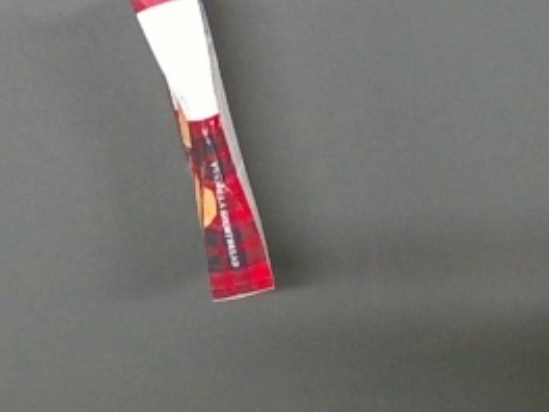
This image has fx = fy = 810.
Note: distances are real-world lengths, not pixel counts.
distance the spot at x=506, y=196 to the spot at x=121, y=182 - 28.8 centimeters
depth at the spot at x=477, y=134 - 60.1 centimeters
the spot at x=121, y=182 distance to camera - 60.2 centimeters
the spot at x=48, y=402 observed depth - 63.9 centimeters
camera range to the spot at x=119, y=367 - 63.4 centimeters
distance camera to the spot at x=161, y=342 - 63.0 centimeters
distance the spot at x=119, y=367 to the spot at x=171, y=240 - 11.2 centimeters
